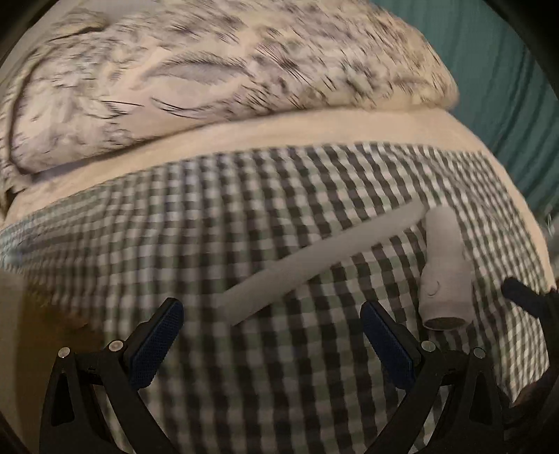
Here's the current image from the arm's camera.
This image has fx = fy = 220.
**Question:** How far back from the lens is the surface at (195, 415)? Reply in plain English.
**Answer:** The surface at (195, 415) has a depth from the camera of 9.6 cm.

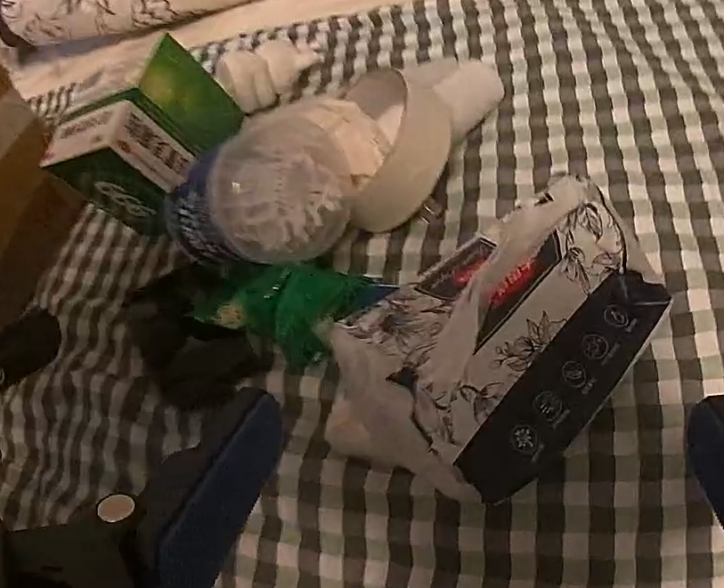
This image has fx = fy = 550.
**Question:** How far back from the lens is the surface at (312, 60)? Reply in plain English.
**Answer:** The surface at (312, 60) has a depth from the camera of 37.2 cm.

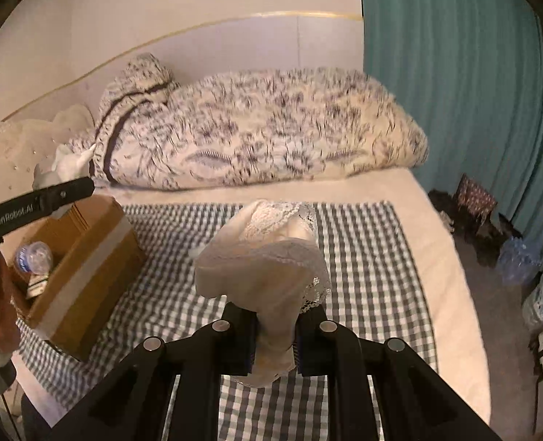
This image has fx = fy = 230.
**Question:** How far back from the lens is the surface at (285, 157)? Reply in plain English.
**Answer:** The surface at (285, 157) has a depth from the camera of 54.4 cm.

